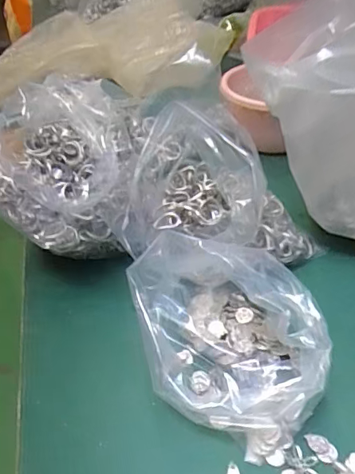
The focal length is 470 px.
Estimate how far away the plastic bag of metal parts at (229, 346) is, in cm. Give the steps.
Edges: (131, 264), (317, 405)
Real span ≈ 18.2 cm
Span in the image = √((317 - 131)² + (405 - 264)²) = 233 px
Depth = focal length × real span / span in the image = 470 × 18.2 / 233 = 36.7 cm
